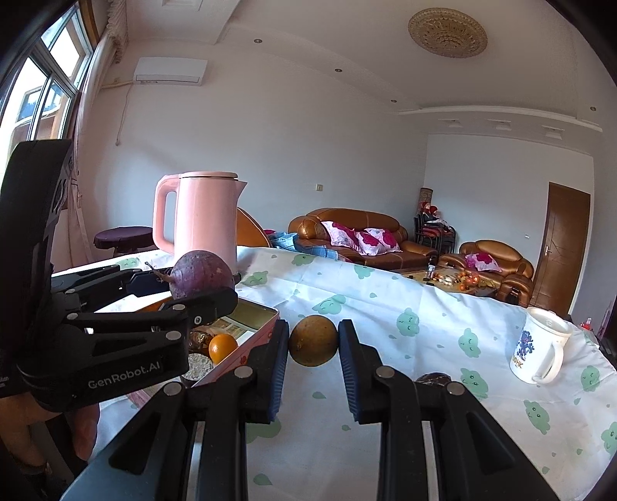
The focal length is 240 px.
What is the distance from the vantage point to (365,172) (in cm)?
337.1

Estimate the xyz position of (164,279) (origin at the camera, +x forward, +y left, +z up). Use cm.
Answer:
(14.2, 10.2, -1.0)

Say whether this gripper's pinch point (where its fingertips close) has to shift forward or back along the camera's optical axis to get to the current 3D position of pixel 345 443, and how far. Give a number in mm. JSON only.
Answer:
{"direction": "forward", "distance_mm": 32}

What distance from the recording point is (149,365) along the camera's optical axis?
69 mm

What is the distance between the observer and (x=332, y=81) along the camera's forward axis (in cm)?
261.2

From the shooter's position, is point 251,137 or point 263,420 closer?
point 263,420

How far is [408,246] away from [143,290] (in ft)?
11.748

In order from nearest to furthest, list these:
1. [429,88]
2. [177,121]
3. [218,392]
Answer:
[218,392], [177,121], [429,88]

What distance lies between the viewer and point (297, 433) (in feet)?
0.555

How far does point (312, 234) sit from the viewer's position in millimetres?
2633

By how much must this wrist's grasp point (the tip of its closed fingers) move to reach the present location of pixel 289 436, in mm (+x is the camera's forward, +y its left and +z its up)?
(36, 20, -110)

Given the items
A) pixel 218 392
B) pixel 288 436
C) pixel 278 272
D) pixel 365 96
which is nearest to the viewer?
pixel 218 392

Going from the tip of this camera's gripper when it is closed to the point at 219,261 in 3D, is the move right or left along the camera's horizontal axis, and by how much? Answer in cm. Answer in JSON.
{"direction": "left", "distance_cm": 6.4}

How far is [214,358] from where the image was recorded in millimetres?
227

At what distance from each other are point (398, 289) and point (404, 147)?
166.54 inches

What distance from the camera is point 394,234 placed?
3462 millimetres

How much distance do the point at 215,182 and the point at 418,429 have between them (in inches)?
17.61

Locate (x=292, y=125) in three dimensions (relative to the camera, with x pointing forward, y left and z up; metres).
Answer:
(2.554, 0.233, 1.735)

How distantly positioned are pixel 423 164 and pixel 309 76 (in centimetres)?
291.7

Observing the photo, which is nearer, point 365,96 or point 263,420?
point 263,420

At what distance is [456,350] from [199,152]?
263.7cm

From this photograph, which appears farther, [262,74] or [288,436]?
[262,74]

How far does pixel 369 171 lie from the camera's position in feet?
11.157

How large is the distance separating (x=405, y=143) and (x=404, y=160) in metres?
0.327

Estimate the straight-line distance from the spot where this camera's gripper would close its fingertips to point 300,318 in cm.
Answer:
25.6

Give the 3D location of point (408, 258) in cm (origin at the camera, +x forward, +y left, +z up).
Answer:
(286.8, -125.3, 9.1)

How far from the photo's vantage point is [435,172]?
13.116 feet
